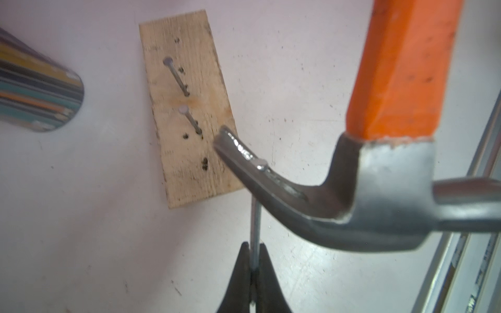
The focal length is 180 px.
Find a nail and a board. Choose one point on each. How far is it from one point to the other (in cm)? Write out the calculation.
Nail: at (167, 61), depth ≈ 14.2 cm
Board: at (199, 177), depth ≈ 16.8 cm
Difference across the image ≈ 9.4 cm
Depth difference = 16.8 − 14.2 = 2.6 cm
Straight-line distance = √(difference across the image² + depth difference²) = √(9.4² + 2.6²) = 9.8 cm
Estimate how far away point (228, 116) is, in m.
0.181
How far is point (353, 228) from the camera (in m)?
0.057
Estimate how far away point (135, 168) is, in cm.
20.7
